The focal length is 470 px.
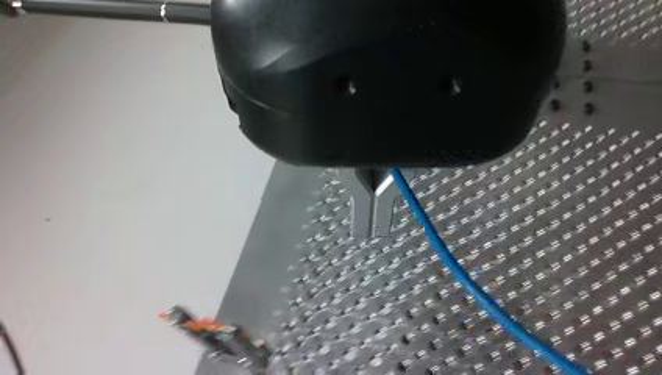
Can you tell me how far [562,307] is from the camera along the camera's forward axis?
1.161 ft

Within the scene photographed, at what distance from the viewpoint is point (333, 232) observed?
1.359ft

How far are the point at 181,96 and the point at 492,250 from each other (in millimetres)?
388

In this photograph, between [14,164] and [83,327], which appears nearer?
[83,327]

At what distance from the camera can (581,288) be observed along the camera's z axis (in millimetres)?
360

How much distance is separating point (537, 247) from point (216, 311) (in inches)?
10.52

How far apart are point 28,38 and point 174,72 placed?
25.5 cm

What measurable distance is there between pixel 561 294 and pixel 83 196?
45.2 cm

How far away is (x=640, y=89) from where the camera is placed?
459 mm

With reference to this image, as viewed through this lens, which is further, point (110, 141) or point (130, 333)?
point (110, 141)

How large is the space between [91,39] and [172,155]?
27.4 centimetres

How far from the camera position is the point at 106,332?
1.305 feet

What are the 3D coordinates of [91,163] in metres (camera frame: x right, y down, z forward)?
(-0.262, -0.042, 0.510)

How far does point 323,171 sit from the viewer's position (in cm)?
45.3

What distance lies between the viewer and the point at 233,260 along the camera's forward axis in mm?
420

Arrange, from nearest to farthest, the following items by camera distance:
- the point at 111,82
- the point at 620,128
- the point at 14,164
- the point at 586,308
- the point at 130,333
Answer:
the point at 586,308 → the point at 130,333 → the point at 620,128 → the point at 14,164 → the point at 111,82

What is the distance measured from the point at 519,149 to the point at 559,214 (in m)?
0.075

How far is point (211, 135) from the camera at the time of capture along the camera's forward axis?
1.684ft

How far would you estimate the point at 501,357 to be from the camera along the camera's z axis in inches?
13.38

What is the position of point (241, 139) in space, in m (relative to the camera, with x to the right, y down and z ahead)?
(-0.101, -0.066, 0.505)

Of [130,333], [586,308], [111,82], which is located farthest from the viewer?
[111,82]

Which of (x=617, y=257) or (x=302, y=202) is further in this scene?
(x=302, y=202)

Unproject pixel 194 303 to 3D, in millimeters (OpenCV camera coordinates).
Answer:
(-120, 86, 401)
